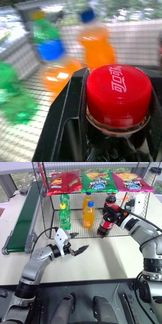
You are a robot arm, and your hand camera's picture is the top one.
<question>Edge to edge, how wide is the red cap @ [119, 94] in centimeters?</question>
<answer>2.7 centimetres</answer>
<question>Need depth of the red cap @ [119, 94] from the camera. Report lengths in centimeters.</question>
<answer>6.6 centimetres</answer>
